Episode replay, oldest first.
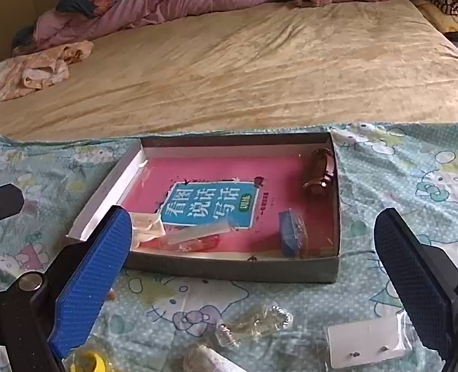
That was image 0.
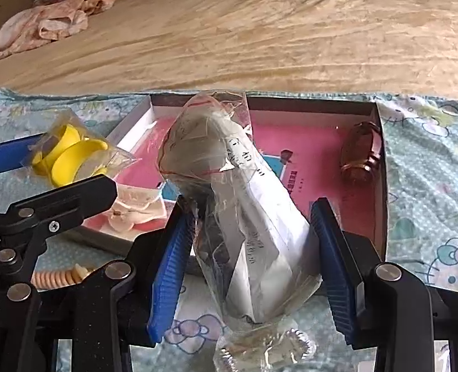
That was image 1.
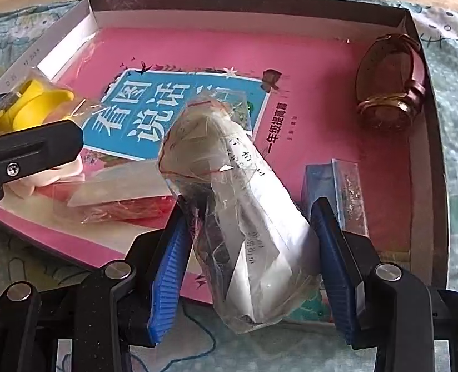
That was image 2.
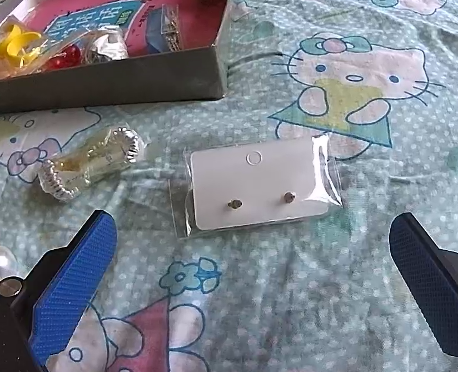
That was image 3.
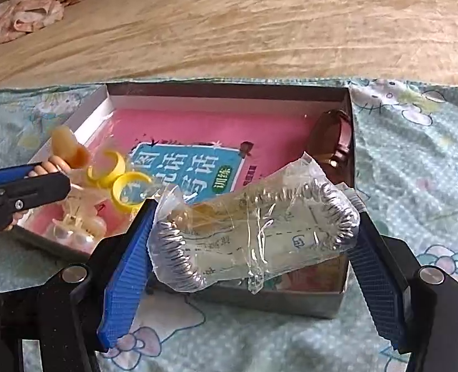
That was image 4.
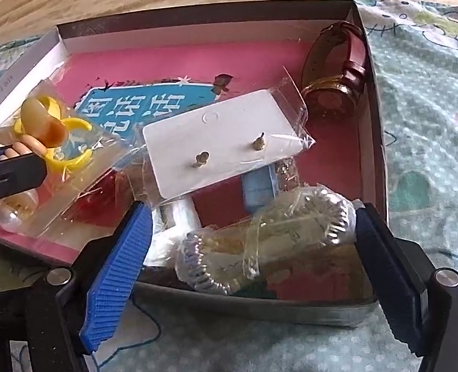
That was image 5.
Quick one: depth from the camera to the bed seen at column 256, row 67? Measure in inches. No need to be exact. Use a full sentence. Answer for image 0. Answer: The bed seen at column 256, row 67 has a depth from the camera of 31 in.
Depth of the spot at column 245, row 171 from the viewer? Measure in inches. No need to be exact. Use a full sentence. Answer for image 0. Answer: The z-distance from the camera to the spot at column 245, row 171 is 19 in.
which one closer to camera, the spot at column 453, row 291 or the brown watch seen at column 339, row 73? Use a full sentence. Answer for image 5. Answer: Between the brown watch seen at column 339, row 73 and the spot at column 453, row 291, the nearer to the camera turns out to be the spot at column 453, row 291.
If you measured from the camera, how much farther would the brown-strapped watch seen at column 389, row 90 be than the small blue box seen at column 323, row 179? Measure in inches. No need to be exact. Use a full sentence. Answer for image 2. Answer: The camera's distance to the brown-strapped watch seen at column 389, row 90 is greater than its distance to the small blue box seen at column 323, row 179 by 1 in.
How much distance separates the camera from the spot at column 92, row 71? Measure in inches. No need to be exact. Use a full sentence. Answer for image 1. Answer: In camera coordinates, the spot at column 92, row 71 has a depth of 25 in.
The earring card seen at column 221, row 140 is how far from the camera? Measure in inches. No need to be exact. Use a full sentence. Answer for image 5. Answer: The camera sees the earring card seen at column 221, row 140 at a depth of 6 in.
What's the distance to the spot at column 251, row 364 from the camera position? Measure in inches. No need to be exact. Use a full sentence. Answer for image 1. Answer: The depth of the spot at column 251, row 364 is 8 in.
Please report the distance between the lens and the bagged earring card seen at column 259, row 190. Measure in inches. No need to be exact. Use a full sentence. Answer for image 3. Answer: Looking through the camera, the bagged earring card seen at column 259, row 190 is about 6 in away.
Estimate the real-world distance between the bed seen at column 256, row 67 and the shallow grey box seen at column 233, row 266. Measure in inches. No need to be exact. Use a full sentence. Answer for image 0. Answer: The estimated distance from the shallow grey box seen at column 233, row 266 to the bed seen at column 256, row 67 is 23 in.
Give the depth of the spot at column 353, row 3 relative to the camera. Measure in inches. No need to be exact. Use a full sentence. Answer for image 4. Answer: From where the picture was taken, the spot at column 353, row 3 is about 24 in away.
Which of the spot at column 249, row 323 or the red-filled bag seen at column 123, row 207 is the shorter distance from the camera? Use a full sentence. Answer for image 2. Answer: Of the spot at column 249, row 323 and the red-filled bag seen at column 123, row 207, the one in front from the camera's view is the spot at column 249, row 323.
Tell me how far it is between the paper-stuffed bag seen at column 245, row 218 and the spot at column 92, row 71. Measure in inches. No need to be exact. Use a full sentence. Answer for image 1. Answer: As the crow flies, the paper-stuffed bag seen at column 245, row 218 to the spot at column 92, row 71 is 26 in.
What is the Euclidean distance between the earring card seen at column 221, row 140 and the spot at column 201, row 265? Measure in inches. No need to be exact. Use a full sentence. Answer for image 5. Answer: The distance separating the earring card seen at column 221, row 140 and the spot at column 201, row 265 is roughly 2 in.
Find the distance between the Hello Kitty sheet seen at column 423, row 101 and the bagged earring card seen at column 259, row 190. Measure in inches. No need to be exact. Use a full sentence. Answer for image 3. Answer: A straight line from the Hello Kitty sheet seen at column 423, row 101 to the bagged earring card seen at column 259, row 190 would be 5 in long.
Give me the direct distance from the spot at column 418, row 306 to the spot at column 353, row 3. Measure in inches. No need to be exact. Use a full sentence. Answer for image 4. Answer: The 3D distance between the spot at column 418, row 306 and the spot at column 353, row 3 comes to 28 in.
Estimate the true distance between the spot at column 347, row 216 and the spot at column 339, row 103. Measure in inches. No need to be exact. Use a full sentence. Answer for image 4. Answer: The direct distance between the spot at column 347, row 216 and the spot at column 339, row 103 works out to 10 in.
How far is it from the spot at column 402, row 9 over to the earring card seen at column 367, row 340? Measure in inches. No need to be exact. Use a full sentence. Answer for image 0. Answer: A straight line from the spot at column 402, row 9 to the earring card seen at column 367, row 340 would be 50 in long.
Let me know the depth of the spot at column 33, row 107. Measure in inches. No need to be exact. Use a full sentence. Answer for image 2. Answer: The estimated depth of the spot at column 33, row 107 from the camera is 6 in.
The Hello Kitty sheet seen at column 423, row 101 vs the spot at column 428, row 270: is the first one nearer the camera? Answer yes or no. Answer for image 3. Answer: No
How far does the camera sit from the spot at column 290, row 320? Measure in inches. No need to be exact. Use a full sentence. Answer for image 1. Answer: Relative to the camera, the spot at column 290, row 320 sits at a depth of 9 in.
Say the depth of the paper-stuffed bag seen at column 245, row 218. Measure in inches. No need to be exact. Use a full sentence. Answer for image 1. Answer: Seen from the camera, the paper-stuffed bag seen at column 245, row 218 lies at a depth of 4 in.
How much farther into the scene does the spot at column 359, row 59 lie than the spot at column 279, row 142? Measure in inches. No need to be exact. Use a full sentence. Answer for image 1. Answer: The additional distance from the camera to the spot at column 359, row 59, beyond the spot at column 279, row 142, is 5 in.
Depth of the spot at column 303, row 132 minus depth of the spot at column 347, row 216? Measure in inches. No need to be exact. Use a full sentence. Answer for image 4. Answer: Along the viewing axis, the spot at column 303, row 132 lies beyond the spot at column 347, row 216 by 9 in.
